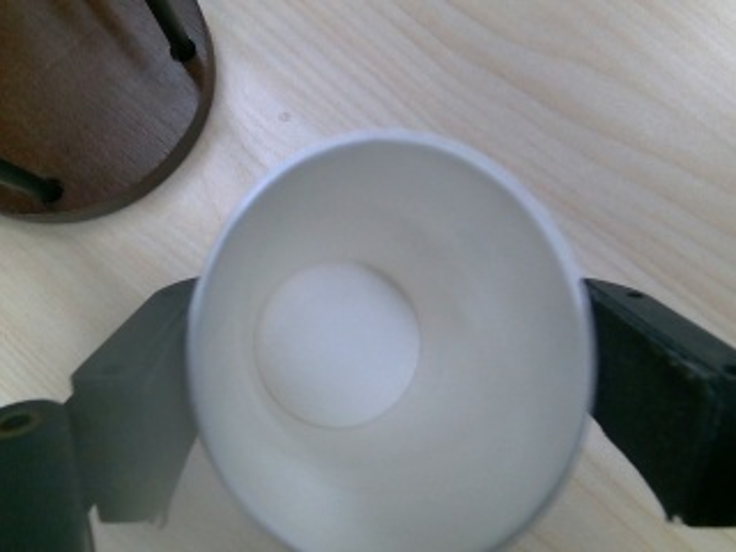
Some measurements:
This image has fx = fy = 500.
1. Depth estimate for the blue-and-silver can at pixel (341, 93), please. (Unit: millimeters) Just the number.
Not in this picture
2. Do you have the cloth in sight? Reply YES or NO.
NO
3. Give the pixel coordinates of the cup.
(339, 346)
